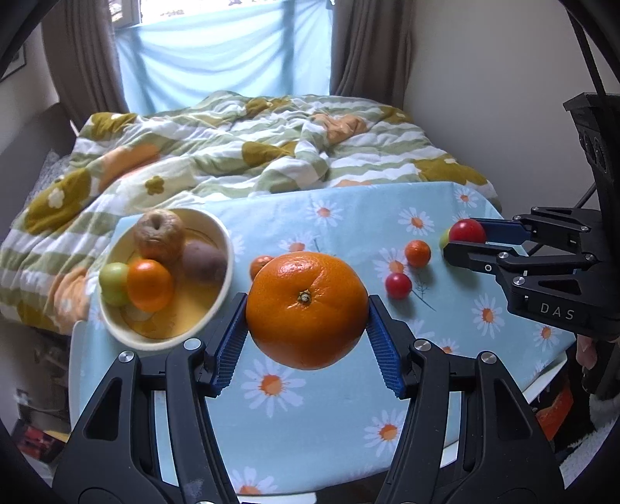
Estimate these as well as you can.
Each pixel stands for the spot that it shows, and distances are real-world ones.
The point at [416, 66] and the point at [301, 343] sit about 1448 millimeters from each other.
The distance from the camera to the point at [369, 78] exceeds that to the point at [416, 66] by 209 millimeters.
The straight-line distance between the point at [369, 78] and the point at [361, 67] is 99 millimeters.
